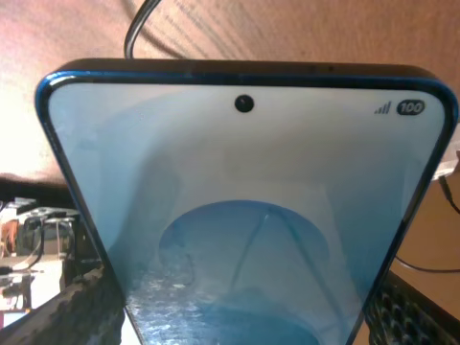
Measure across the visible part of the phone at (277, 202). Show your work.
Real span: about 8.0 cm
Opposite edges: (74, 200), (416, 205)
Span in the image = sqrt((416 - 74)^2 + (205 - 200)^2) = 342 px
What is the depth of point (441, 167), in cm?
39.3
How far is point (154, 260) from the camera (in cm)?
8.3
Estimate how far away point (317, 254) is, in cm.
8.0
